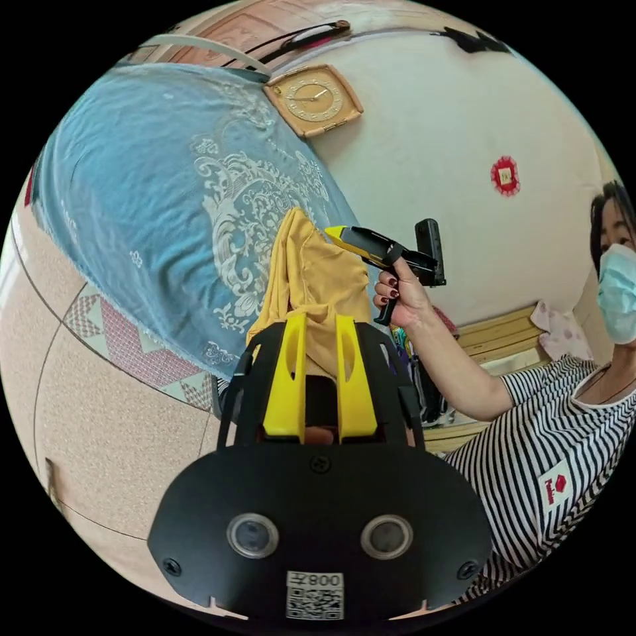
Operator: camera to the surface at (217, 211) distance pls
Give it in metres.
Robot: approximately 0.21 metres
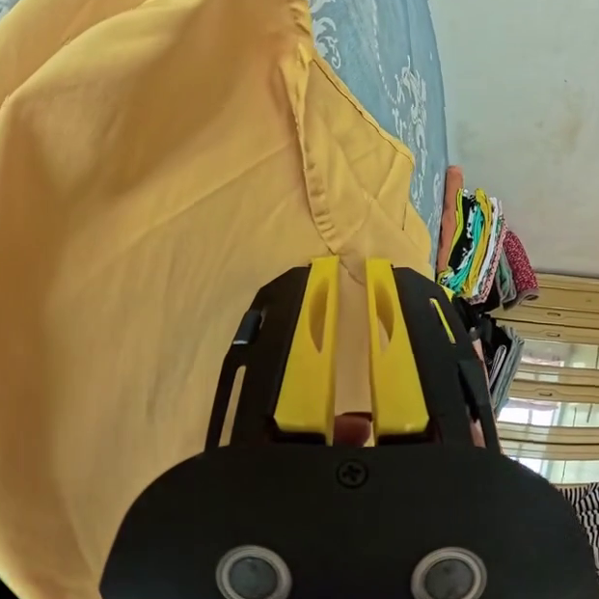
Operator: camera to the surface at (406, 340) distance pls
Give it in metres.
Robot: approximately 0.08 metres
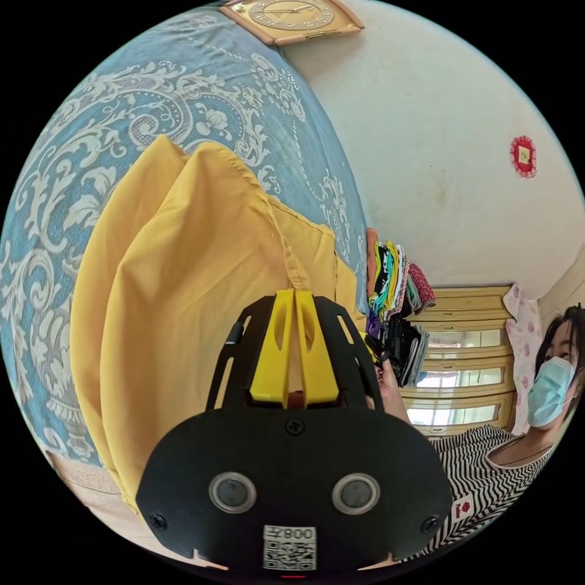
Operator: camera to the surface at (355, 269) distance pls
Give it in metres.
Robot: approximately 0.63 metres
